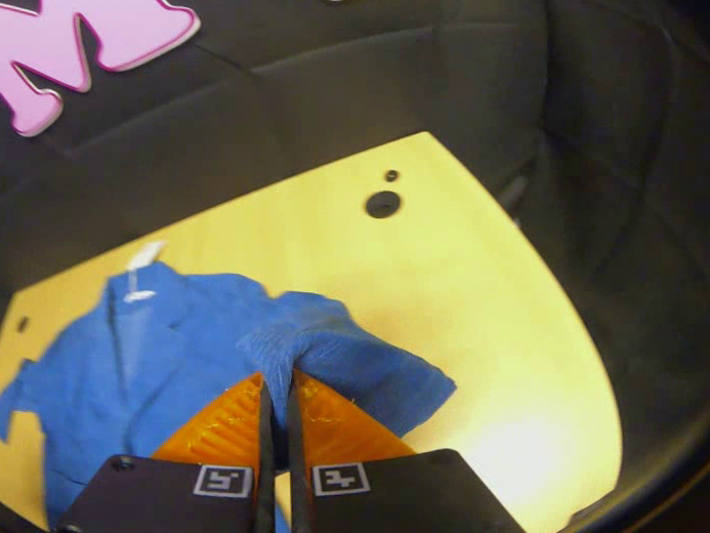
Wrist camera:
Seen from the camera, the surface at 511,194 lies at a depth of 79.2 cm.
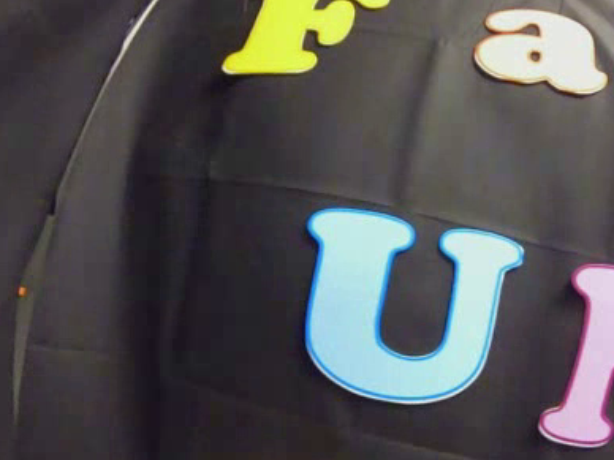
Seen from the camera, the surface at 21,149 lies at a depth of 84.2 cm.
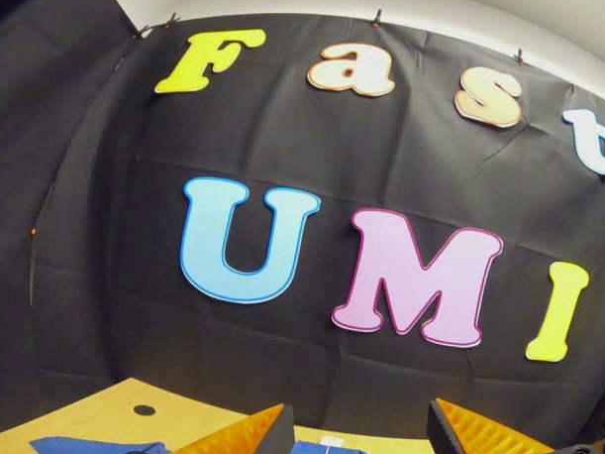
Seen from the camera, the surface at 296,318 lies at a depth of 72.1 cm.
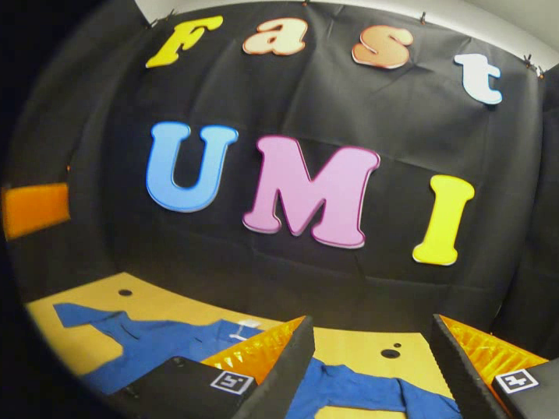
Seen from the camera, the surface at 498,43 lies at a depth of 58.1 cm.
